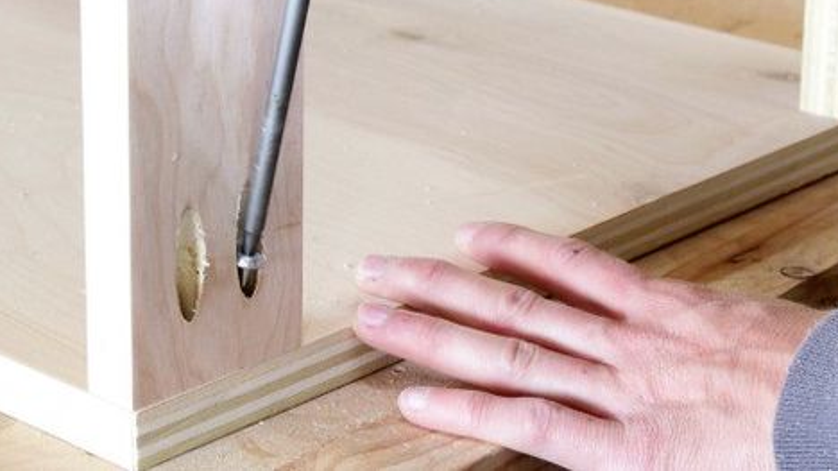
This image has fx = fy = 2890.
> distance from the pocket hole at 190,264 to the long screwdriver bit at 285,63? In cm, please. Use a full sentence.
The distance from the pocket hole at 190,264 to the long screwdriver bit at 285,63 is 7 cm.
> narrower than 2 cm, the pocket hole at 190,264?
yes
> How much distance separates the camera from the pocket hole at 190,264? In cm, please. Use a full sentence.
The range from the camera to the pocket hole at 190,264 is 85 cm.
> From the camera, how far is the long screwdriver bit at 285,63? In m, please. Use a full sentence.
The estimated depth of the long screwdriver bit at 285,63 from the camera is 0.84 m.
